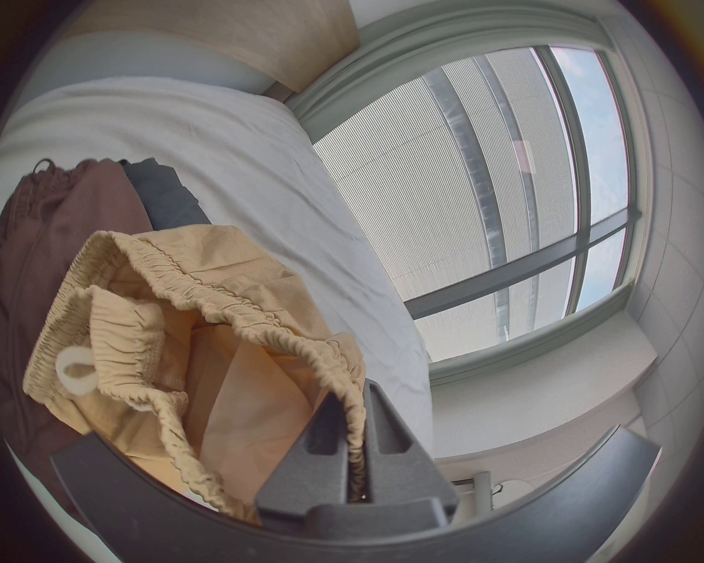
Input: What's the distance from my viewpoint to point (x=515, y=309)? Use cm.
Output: Its depth is about 127.2 centimeters.
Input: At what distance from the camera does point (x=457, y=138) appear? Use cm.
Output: Roughly 80.8 centimeters from the viewpoint.
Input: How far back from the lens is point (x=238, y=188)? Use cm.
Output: Roughly 32.8 centimeters.
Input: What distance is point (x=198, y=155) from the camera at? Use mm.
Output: 248 millimeters or so.
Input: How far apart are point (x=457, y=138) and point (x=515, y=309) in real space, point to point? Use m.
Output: 1.386 meters or so.
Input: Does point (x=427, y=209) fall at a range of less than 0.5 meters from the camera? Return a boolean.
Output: false
